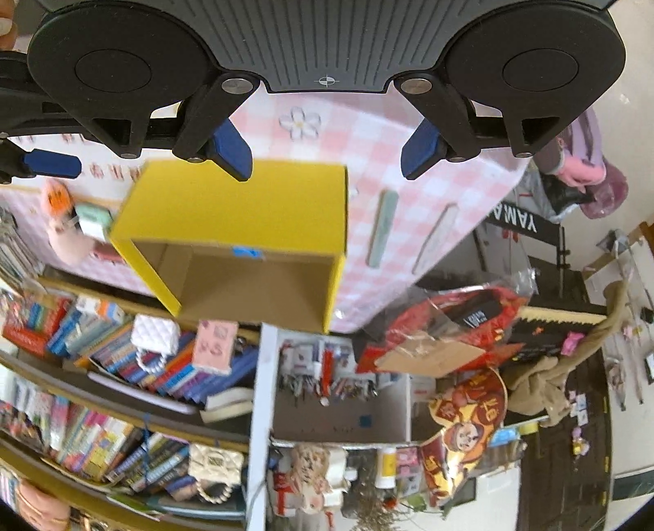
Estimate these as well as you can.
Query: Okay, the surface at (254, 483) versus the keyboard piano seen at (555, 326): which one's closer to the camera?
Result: surface at (254, 483)
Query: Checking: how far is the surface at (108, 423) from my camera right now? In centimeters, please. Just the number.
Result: 53.6
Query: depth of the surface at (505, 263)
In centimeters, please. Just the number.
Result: 112.5
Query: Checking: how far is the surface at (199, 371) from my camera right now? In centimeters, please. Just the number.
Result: 69.3
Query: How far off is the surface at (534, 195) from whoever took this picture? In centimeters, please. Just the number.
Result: 102.1
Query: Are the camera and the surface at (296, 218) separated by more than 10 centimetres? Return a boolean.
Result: true
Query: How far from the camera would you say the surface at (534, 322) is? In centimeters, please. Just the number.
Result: 66.8
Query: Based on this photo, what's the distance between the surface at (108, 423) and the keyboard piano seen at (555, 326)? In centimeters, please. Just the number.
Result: 126.5
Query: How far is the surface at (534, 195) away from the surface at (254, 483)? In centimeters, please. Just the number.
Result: 134.3
